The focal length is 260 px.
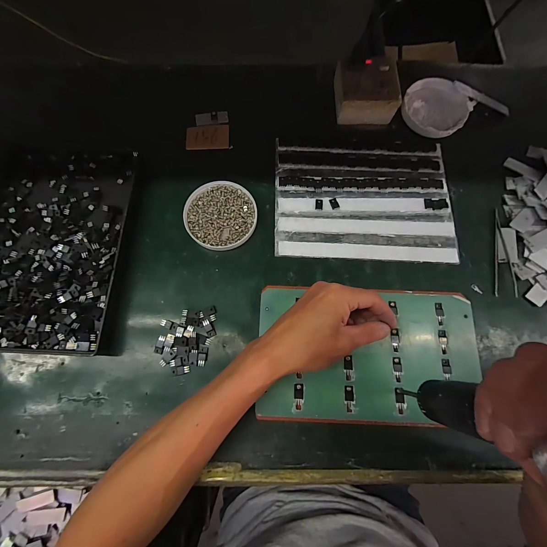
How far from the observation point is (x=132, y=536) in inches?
8.61

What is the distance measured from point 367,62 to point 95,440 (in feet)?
2.04

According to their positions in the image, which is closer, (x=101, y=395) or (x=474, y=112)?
(x=101, y=395)

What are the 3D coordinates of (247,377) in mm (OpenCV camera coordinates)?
(-23, 90, 227)

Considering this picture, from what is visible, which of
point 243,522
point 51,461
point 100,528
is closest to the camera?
point 100,528

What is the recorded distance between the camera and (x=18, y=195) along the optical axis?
0.37m

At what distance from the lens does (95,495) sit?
23.2 centimetres

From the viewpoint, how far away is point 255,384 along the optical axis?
227 millimetres

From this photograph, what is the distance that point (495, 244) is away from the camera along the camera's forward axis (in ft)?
1.20

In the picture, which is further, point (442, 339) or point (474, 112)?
point (474, 112)

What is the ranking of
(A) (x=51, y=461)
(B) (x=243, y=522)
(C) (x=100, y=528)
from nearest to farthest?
(C) (x=100, y=528) → (A) (x=51, y=461) → (B) (x=243, y=522)

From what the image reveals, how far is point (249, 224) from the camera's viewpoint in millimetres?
364

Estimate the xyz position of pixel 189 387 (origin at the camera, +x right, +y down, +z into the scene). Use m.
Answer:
(-0.100, 0.135, 0.314)

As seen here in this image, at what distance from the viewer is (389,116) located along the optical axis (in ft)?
1.34

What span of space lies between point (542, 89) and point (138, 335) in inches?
27.43

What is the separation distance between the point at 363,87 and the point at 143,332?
1.515ft

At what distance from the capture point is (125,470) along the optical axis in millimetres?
231

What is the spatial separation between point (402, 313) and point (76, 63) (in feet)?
2.07

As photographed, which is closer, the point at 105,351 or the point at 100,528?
the point at 100,528

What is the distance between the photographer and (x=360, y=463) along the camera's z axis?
0.29 m

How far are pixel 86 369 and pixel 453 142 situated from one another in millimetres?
605

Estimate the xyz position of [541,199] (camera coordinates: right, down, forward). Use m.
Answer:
(0.376, -0.103, 0.370)

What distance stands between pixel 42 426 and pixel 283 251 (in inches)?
13.81
